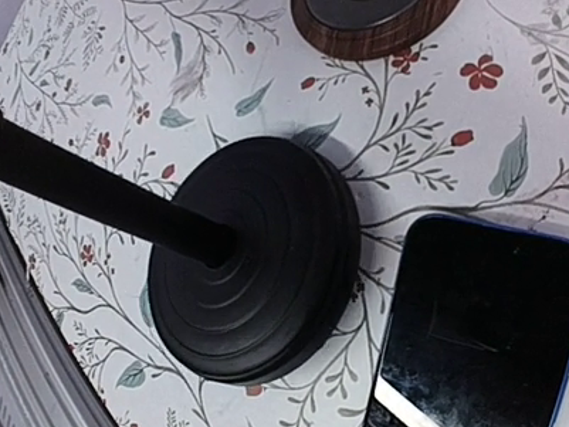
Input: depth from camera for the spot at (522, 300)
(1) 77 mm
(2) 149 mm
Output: (2)
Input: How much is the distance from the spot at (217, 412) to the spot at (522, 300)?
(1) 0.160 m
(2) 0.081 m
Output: (1)
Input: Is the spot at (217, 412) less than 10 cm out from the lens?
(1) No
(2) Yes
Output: (1)
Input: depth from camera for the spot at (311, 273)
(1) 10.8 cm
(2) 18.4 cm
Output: (2)
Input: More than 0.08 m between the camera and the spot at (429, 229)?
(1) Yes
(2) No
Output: (1)
